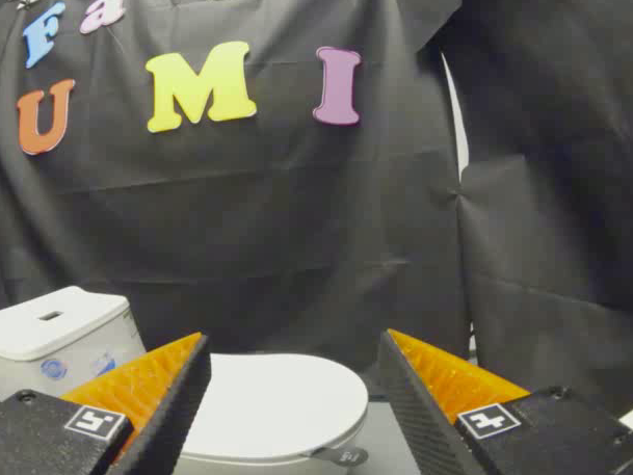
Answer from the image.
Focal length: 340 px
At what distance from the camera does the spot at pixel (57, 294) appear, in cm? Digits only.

61.3

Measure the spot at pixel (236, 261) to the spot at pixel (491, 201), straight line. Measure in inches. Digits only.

32.5

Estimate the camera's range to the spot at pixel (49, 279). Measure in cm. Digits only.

108.0

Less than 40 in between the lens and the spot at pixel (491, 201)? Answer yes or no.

yes

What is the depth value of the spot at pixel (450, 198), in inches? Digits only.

36.7

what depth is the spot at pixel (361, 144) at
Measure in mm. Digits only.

1049

